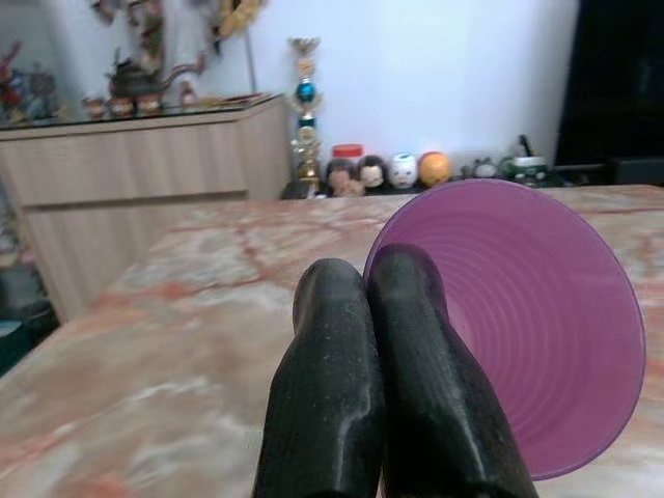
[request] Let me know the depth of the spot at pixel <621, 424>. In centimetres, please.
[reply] About 10.1 centimetres
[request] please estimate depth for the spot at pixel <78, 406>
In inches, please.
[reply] About 13.4 inches
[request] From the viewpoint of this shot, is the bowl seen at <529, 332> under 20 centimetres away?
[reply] Yes
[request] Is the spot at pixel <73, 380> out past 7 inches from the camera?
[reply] Yes
